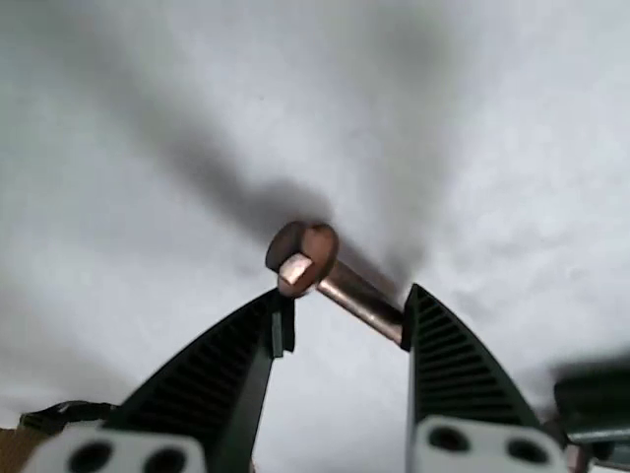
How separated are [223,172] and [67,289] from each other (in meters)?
0.092

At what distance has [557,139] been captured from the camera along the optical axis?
0.295ft

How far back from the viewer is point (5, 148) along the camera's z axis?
120 mm

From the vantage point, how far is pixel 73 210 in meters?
0.132

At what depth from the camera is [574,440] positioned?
141 millimetres

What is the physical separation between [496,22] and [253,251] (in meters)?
0.083

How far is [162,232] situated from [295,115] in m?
0.058

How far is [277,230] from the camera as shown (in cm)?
12.3

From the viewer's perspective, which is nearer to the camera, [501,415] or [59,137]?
[501,415]

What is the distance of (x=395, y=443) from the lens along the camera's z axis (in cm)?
20.3

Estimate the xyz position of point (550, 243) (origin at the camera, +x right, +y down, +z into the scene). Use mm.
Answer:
(56, 2, 107)

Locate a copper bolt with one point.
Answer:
(329, 277)

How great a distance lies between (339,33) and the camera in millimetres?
85

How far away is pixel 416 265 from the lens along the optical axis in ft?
0.394

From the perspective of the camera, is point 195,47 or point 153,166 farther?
point 153,166

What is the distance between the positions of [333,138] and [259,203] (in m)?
0.029

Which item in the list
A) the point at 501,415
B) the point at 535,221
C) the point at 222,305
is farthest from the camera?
the point at 222,305

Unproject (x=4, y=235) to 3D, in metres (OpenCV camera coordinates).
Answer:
(-0.103, 0.000, 0.147)
